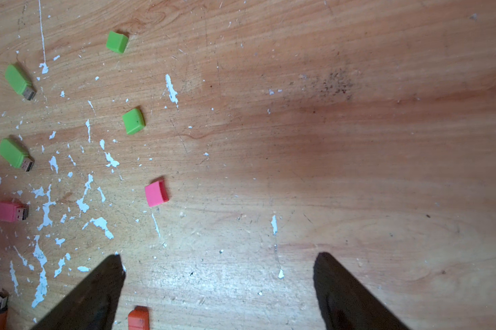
**Question:** What lateral offset separates the green usb drive at (x=11, y=151) from the gripper's fingertips?
(A) right: 24.5 centimeters
(B) left: 24.5 centimeters
**Answer:** B

**Question:** fingertips to the green usb drive at (x=11, y=151), forward component along the gripper's pointing direction only?
(A) 1.7 centimeters
(B) 7.7 centimeters
(C) 16.5 centimeters
(D) 3.6 centimeters
**Answer:** C

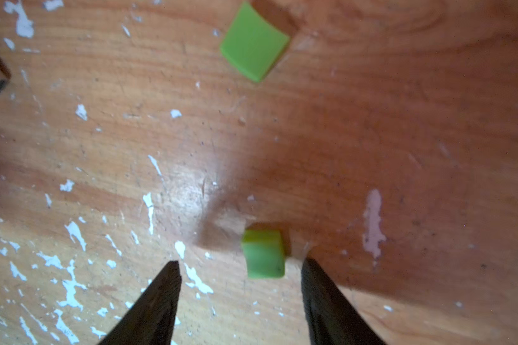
**Question:** What lateral offset separates the green cover at (x=253, y=44) from the gripper's fingertips?
**Answer:** right: 0.3 centimeters

**Question:** fingertips to the green cover at (x=253, y=44), forward component along the gripper's pointing direction only?
**Answer:** 1.4 centimeters

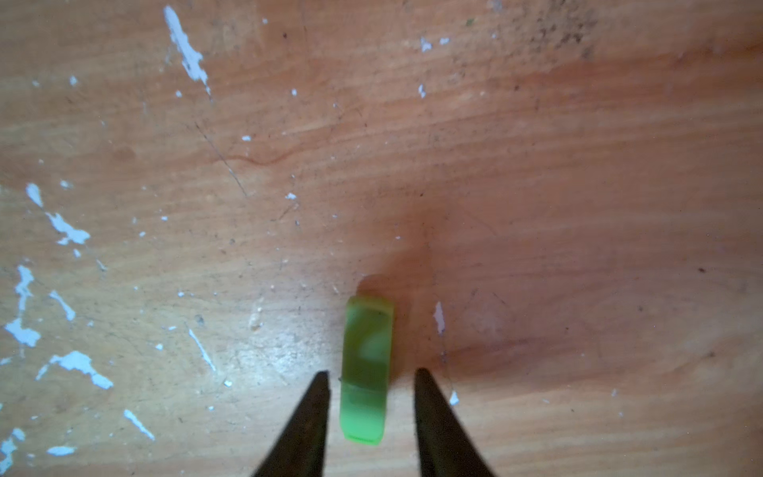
**Question:** What lateral offset separates the green cover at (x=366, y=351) from the gripper's fingertips?
**Answer:** left: 0.3 centimeters

**Question:** fingertips to the green cover, forward component along the gripper's pointing direction only?
**Answer:** 1.1 centimeters

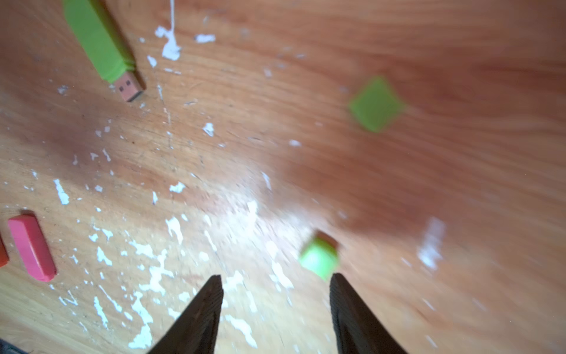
**Question:** What lateral offset separates the green usb drive at (x=89, y=21) from the gripper's fingertips?
(A) right: 10.0 centimeters
(B) left: 10.0 centimeters
**Answer:** B

**Question:** fingertips to the green cover at (x=376, y=105), forward component along the gripper's pointing direction only?
(A) 1.8 centimeters
(B) 3.0 centimeters
**Answer:** B

